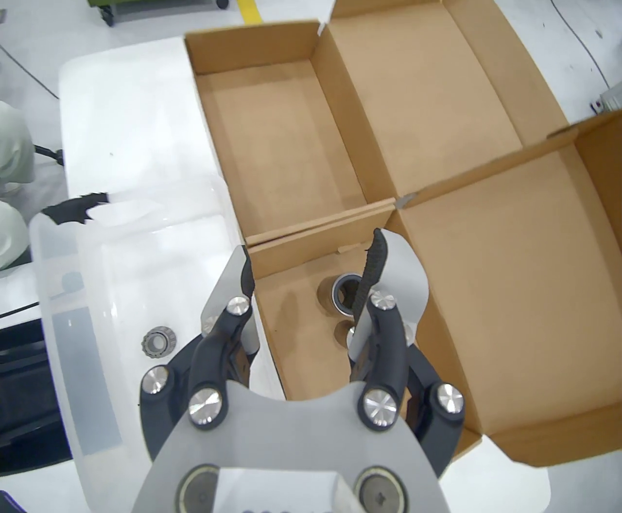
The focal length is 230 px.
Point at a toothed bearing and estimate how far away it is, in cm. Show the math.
Position in the image: (156, 342)
Endpoints: (143, 350), (174, 334)
Apparent size = sqrt((174 - 143)**2 + (350 - 334)**2) = 35 px
Actual size ~ 4.0 cm
Distance = focal length * actual size / apparent size = 230 * 4.0 / 35 = 26.3 cm
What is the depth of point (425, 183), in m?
0.31
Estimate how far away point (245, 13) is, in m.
1.14
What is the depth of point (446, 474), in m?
0.31
